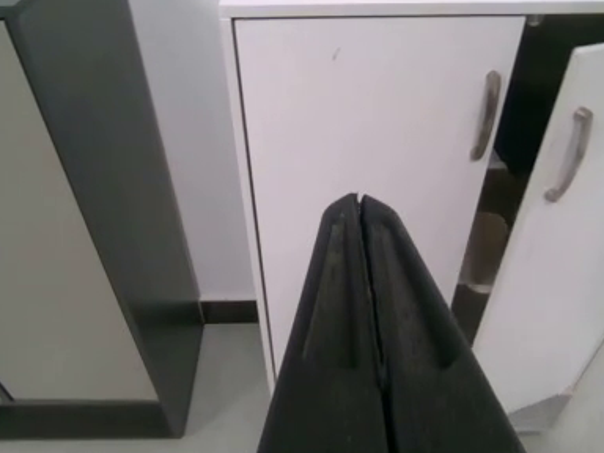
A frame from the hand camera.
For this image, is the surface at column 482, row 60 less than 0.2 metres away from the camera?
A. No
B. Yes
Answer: A
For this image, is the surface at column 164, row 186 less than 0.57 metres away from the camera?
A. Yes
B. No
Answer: B
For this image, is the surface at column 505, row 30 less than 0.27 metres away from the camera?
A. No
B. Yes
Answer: A
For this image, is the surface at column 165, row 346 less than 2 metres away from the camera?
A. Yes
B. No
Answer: A
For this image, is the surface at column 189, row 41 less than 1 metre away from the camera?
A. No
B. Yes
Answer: B
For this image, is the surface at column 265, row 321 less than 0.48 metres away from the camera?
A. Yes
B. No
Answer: B
